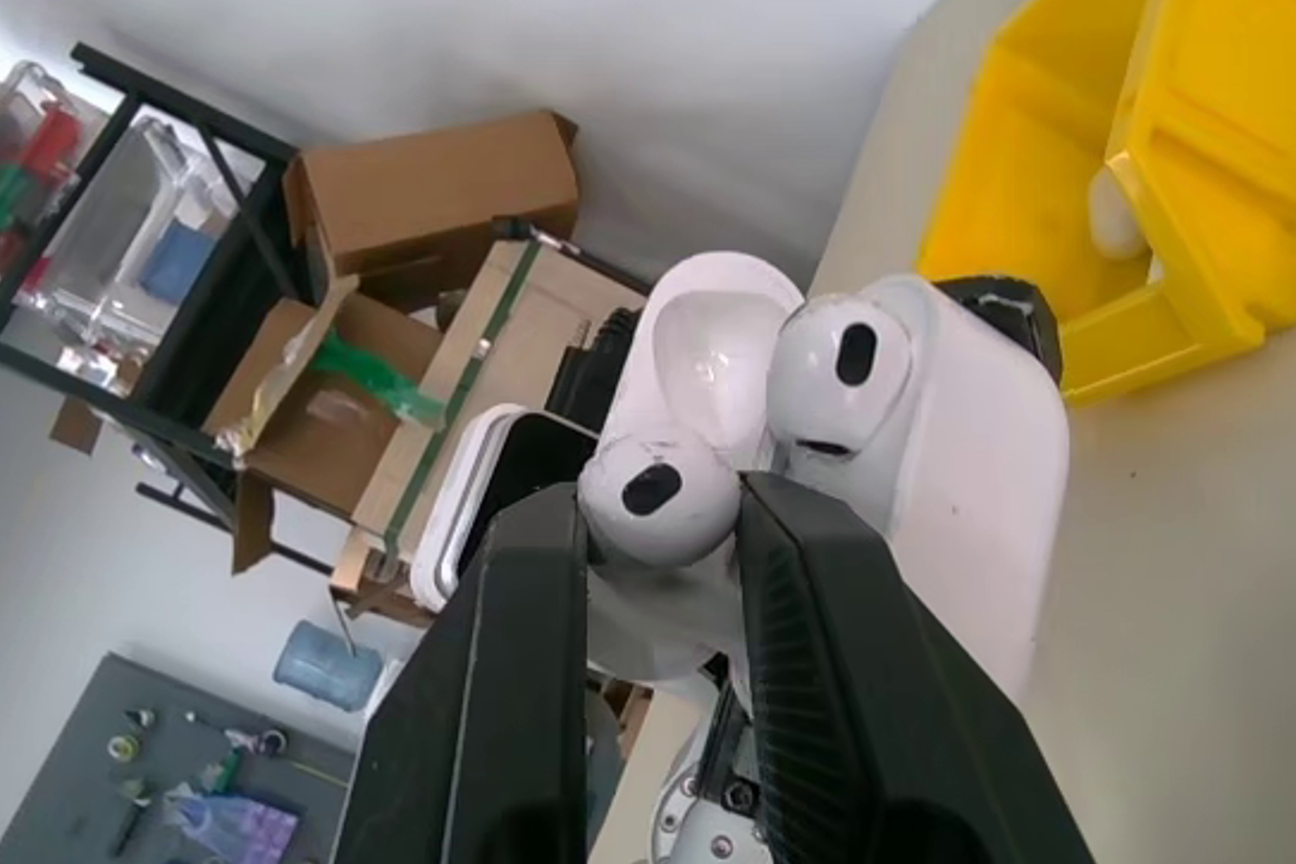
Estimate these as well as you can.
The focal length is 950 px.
Do you know how wide the earbud at (662, 495) is?
Answer:
1.6 cm
